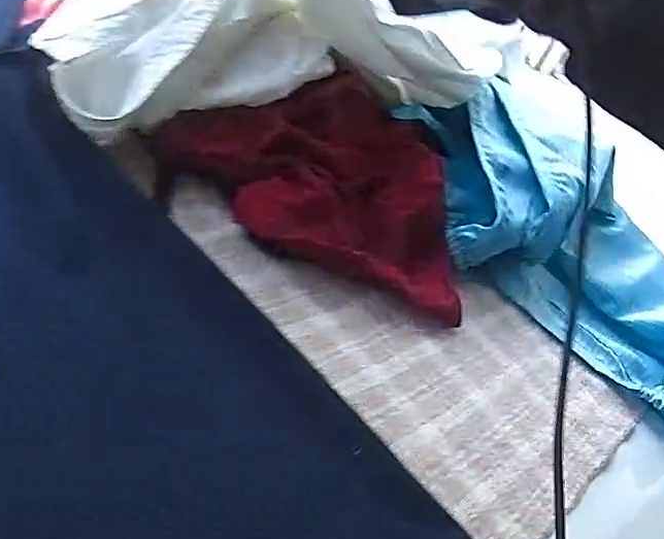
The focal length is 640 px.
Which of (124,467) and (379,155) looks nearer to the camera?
(124,467)

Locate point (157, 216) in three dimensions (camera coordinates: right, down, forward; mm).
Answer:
(-87, -29, 316)

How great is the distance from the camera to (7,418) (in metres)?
0.194

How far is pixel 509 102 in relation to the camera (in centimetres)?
49.7

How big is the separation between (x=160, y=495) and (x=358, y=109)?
0.286m

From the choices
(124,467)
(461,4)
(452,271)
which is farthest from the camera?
(452,271)

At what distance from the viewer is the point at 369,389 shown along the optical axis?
28.9 cm

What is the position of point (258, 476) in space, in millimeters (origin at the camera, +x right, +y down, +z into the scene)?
(-27, 75, 220)

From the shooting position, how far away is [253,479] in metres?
0.218

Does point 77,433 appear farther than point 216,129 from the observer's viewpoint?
No

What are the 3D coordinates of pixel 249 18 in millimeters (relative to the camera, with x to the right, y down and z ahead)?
(-46, -154, 358)

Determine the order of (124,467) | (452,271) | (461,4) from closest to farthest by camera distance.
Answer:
(124,467)
(461,4)
(452,271)

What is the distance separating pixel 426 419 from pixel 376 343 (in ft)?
0.159

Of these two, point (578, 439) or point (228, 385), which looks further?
point (578, 439)

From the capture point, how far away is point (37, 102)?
35.7 cm

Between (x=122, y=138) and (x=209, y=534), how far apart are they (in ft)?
0.834

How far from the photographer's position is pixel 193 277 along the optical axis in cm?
29.1

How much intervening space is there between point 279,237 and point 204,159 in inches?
2.75

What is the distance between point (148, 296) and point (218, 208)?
9.8 centimetres

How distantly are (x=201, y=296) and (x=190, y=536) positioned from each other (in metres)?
0.121

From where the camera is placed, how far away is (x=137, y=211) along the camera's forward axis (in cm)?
31.2

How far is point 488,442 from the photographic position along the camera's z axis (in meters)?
0.294

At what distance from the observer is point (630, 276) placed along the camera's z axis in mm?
462
